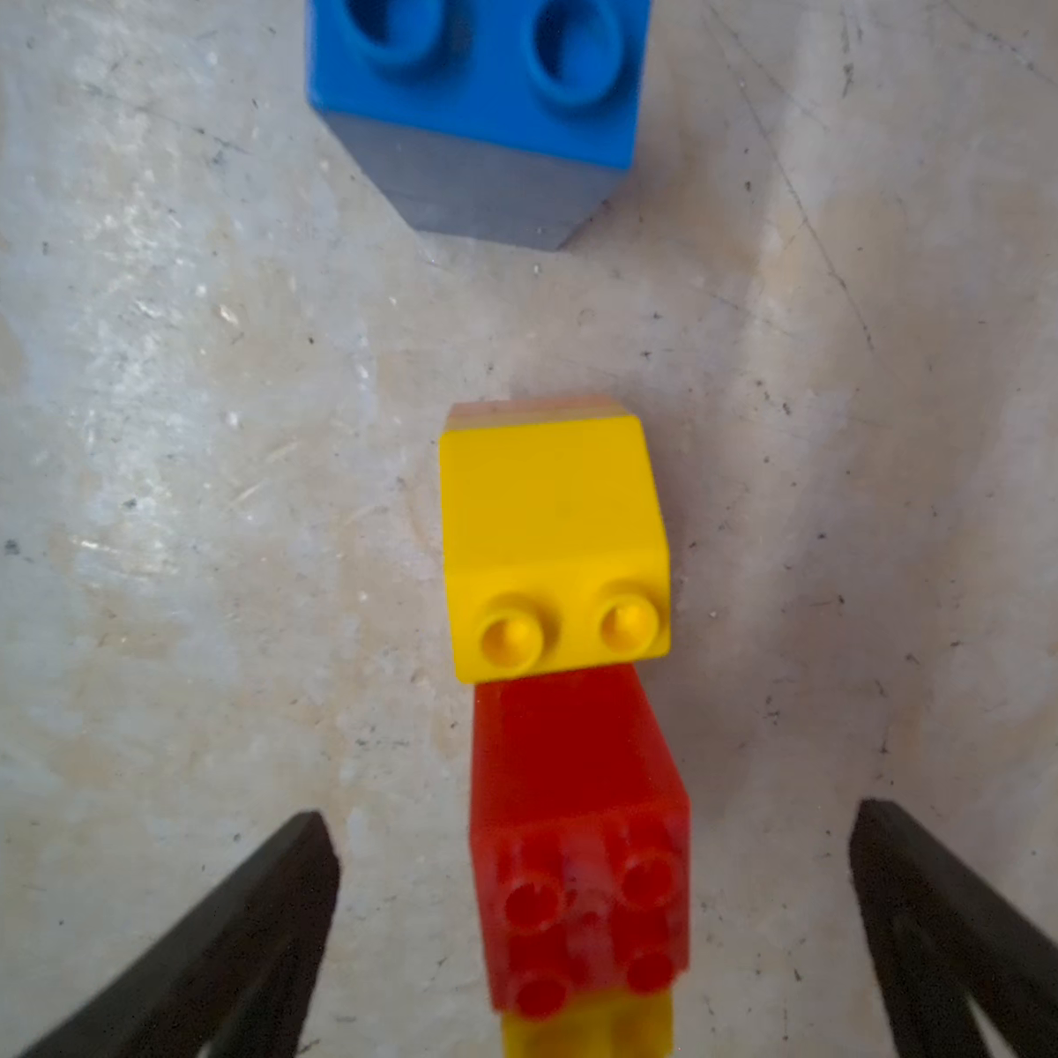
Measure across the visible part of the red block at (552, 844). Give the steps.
Actual size ≈ 3.1 cm
Edges: (472, 855), (688, 827)
Apparent size = √((688 - 472)² + (855 - 827)²) = 218 px
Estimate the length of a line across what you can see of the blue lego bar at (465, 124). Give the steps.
Actual size ≈ 3.3 cm
Edges: (328, 124), (636, 124)
Apparent size = 636 - 328 = 308 px
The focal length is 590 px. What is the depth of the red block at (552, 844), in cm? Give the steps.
Distance = focal length · actual size / apparent size = 590 · 3.1 / 218 = 8.4 cm
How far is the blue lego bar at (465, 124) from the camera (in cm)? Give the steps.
Distance = focal length · actual size / apparent size = 590 · 3.3 / 308 = 6.3 cm
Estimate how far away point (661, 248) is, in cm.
14.2
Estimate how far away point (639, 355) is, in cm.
14.8
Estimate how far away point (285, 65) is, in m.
0.120
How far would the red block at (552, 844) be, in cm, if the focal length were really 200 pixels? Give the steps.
Distance = focal length · actual size / apparent size = 200 · 3.1 / 218 = 2.8 cm
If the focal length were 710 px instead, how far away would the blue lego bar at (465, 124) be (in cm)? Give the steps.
Distance = focal length · actual size / apparent size = 710 · 3.3 / 308 = 7.6 cm
